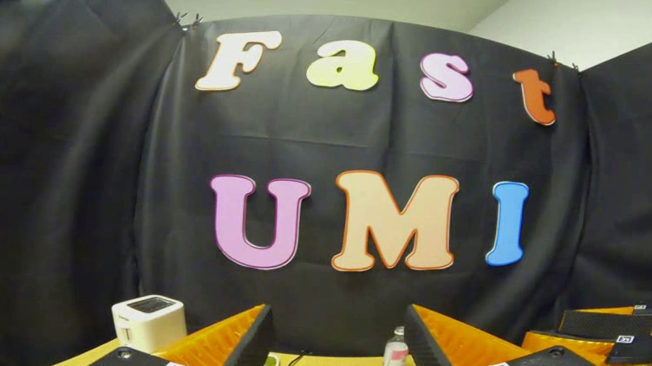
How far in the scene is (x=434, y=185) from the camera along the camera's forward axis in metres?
0.72

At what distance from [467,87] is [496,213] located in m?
0.47

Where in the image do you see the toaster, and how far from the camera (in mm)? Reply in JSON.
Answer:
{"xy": [148, 322], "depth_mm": 469}

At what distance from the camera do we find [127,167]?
2.396 feet

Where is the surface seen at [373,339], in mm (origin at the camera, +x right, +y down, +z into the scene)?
(131, 519, 679)

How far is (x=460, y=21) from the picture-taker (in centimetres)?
155.5

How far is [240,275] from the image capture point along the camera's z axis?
75.2cm

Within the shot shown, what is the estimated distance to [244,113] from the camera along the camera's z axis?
32.76 inches

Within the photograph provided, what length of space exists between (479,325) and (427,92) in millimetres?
869

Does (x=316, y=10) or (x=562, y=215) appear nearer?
(x=562, y=215)

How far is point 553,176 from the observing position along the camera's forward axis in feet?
2.28

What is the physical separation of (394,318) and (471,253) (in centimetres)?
30.7

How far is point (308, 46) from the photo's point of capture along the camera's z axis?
873 millimetres

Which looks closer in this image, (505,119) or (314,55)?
(505,119)

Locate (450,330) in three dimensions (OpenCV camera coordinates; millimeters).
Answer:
(57, 78, 103)

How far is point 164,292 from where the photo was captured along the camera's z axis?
2.403 ft

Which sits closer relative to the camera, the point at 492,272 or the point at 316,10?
the point at 492,272

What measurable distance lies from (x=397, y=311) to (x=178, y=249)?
699mm
